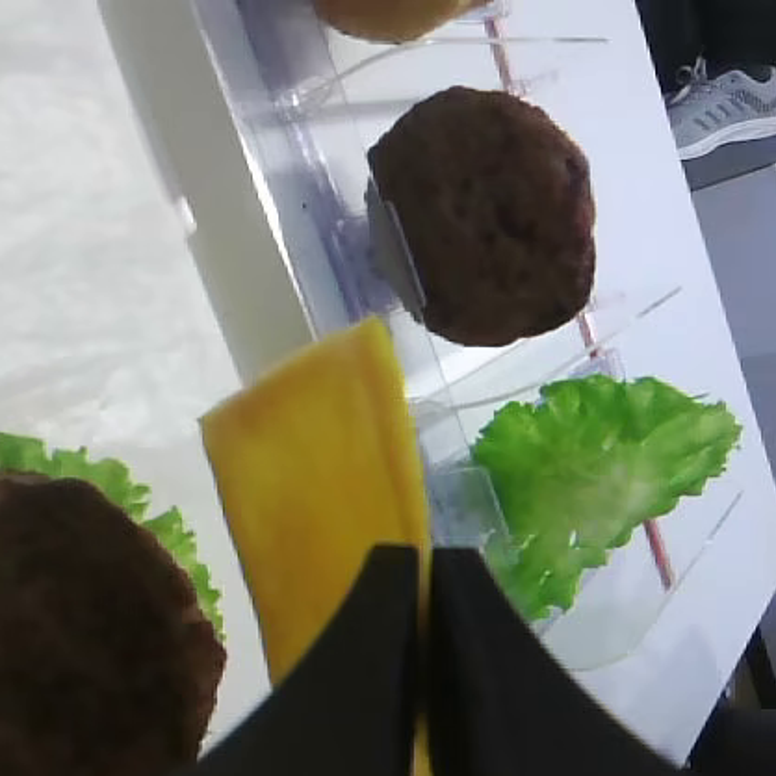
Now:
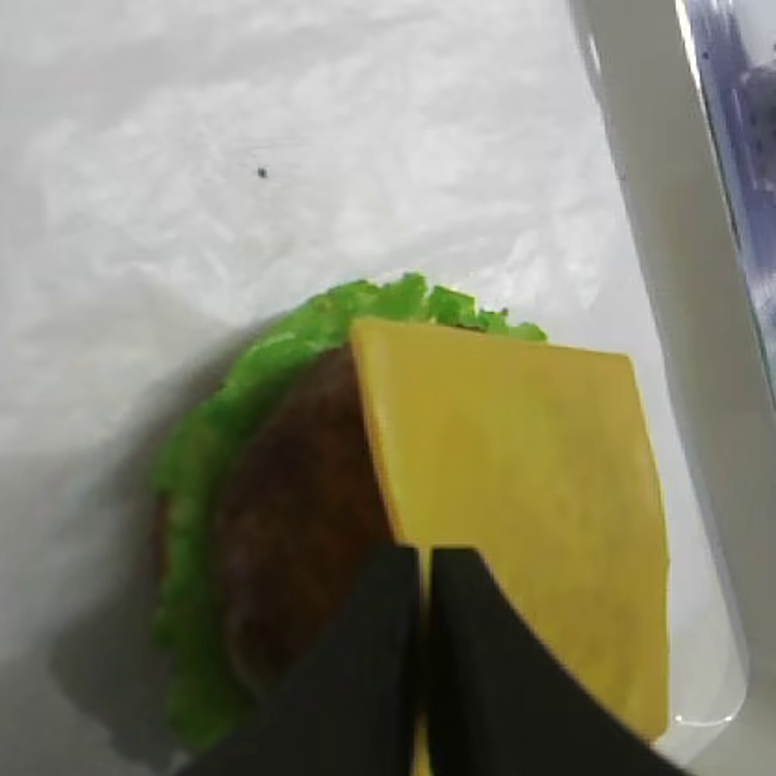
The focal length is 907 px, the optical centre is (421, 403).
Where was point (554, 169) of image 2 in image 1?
[147, 311]
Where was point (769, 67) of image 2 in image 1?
[362, 215]
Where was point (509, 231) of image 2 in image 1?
[101, 370]
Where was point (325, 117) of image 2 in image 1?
out of view
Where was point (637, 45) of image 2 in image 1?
[221, 200]
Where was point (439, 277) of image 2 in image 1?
[14, 421]
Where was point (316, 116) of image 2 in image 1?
out of view
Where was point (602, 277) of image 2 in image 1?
[206, 406]
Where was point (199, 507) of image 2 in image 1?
out of view
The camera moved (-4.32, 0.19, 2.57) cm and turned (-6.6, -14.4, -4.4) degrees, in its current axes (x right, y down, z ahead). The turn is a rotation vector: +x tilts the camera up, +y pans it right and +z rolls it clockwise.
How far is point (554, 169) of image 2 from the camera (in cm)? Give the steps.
Same point in image 1: (147, 311)
Lens distortion: small
With the camera's turn undone = (147, 311) rotated by (6.6, 14.4, 4.4) degrees = (392, 198)
Parallax in x = 392 - 554 = -162 px
Pixels from centre = 392 - 421 = -29 px
Depth = (focal length * move right - pixels from centre * move ahead) / parallax = (907 * (-4.32) - (-29) * 2.57) / (-162) = (-3918.24 - (-74.53)) / (-162) = -3843.71 / (-162) = 23.7 cm
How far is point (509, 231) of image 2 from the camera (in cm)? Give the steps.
Same point in image 1: (101, 370)
Lens distortion: small
With the camera's turn undone = (101, 370) rotated by (6.6, 14.4, 4.4) degrees = (346, 254)
Parallax in x = 346 - 509 = -163 px
Pixels from centre = 346 - 421 = -75 px
Depth = (focal length * move right - pixels from centre * move ahead) / parallax = (907 * (-4.32) - (-75) * 2.57) / (-163) = (-3918.24 - (-192.75)) / (-163) = -3725.49 / (-163) = 22.9 cm
